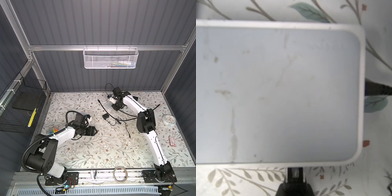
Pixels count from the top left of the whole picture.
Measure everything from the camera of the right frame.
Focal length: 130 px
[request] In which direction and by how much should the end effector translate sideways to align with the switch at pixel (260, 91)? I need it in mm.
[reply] left 18
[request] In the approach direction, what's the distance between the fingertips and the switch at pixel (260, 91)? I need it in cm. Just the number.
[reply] 1
